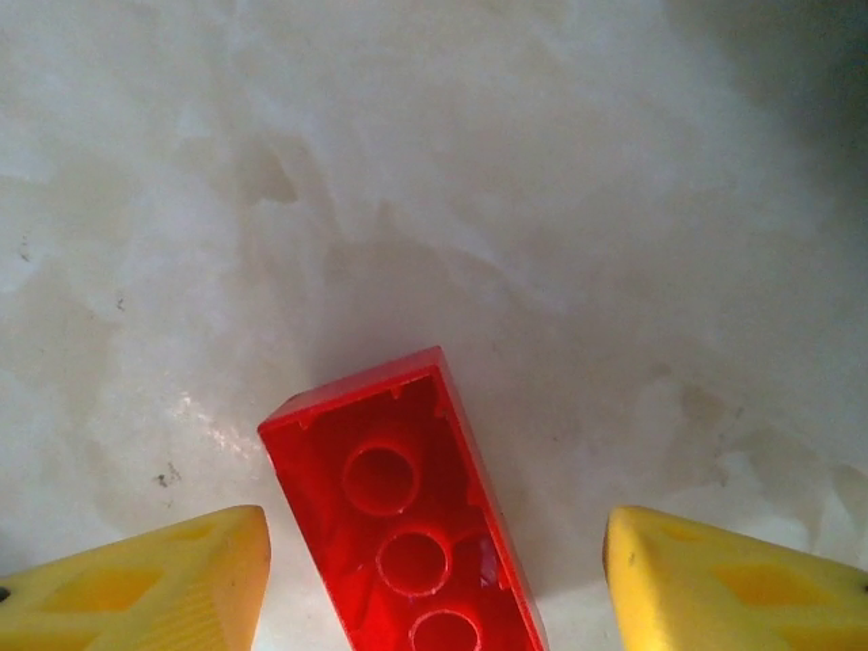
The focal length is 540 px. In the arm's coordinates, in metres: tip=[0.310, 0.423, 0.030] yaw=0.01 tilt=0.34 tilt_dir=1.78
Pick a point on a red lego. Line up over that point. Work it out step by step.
Red lego: pixel (375, 457)
Spot straight below the gripper: (437, 532)
Gap right in the picture ≈ -0.011 m
Gap up in the picture ≈ 0.014 m
Picture right, in the arm's axes = (cos(yaw), sin(yaw)) = (cos(0.01), sin(0.01)) = (1.000, 0.010)
Picture up, in the arm's axes = (-sin(yaw), cos(yaw)) = (-0.010, 1.000)
Move = gap right × picture right + gap up × picture up = -0.011 × (1.000, 0.010) + 0.014 × (-0.010, 1.000) = (-0.011, 0.014) m
New position = tip + move = (0.310, 0.423) + (-0.011, 0.014) = (0.299, 0.437) m
Distance to move = √((-0.011)² + 0.014²) = 0.018 m
Already lined up (within 0.02 m)? 0.018 < 0.02, so yes
